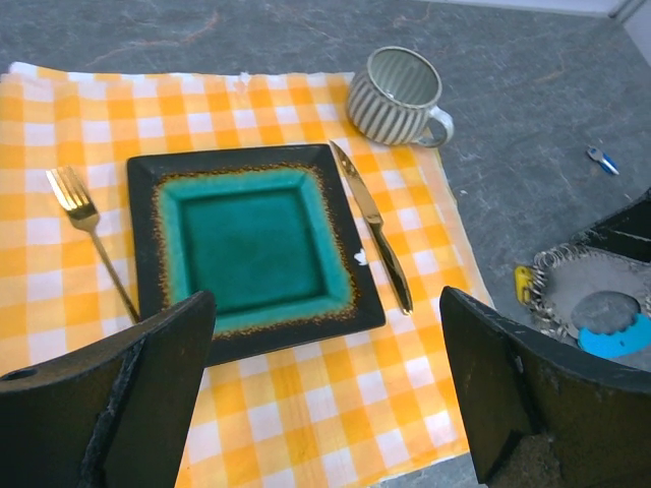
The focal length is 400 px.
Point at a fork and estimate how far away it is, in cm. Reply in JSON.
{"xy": [82, 215], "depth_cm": 36.2}
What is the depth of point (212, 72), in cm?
46.7
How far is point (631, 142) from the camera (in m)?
0.61
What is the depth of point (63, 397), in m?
0.07
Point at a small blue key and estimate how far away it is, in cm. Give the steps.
Pixel: (602, 160)
Edges: (589, 149), (618, 173)
Apparent size = √((618 − 589)² + (173 − 149)²) = 38 px
Actual size ≈ 5.3 cm
Depth = focal length × actual size ÷ apparent size = 400 × 5.3 ÷ 38 = 55.8 cm
